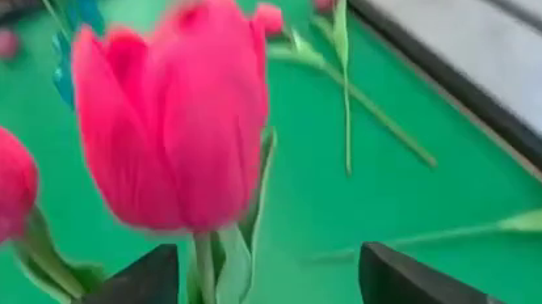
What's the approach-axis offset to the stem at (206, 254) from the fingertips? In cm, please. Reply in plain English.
Roughly 2 cm ahead of the tips.
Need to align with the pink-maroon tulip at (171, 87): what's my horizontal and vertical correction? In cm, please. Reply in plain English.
You'd go 2 cm left and 4 cm up.
